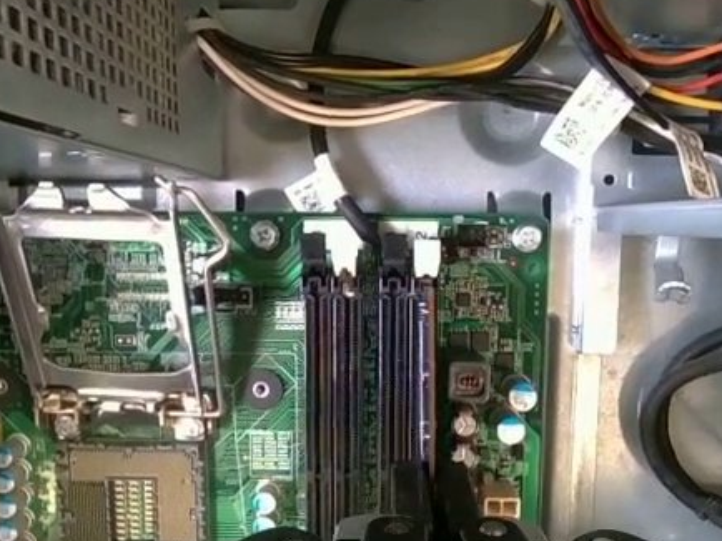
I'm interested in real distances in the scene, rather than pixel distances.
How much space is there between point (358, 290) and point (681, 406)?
0.108 metres

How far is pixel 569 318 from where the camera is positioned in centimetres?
19.0

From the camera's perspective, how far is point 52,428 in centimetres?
18.8

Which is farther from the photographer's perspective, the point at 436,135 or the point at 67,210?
the point at 436,135

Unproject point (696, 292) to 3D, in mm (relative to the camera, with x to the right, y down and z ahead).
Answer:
(100, 6, 192)

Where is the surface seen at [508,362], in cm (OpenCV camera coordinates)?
(4.1, 2.6, 18.2)

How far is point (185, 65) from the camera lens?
15.8 cm

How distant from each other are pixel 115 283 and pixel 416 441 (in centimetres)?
9.4

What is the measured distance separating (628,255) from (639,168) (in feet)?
0.085

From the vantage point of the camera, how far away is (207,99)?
6.87 inches

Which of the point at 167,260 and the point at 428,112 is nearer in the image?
the point at 167,260

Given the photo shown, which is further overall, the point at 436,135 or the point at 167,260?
the point at 436,135

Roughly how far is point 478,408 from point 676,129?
3.43 inches

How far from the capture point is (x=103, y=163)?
0.434 ft

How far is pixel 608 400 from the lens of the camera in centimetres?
19.6

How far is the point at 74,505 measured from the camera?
18.8 centimetres

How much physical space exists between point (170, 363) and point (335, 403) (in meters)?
0.048

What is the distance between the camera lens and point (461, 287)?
182mm

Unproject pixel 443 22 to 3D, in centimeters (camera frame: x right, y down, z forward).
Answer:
(2.3, -6.9, 18.6)

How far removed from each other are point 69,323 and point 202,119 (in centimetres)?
6.9

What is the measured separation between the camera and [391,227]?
18.0cm
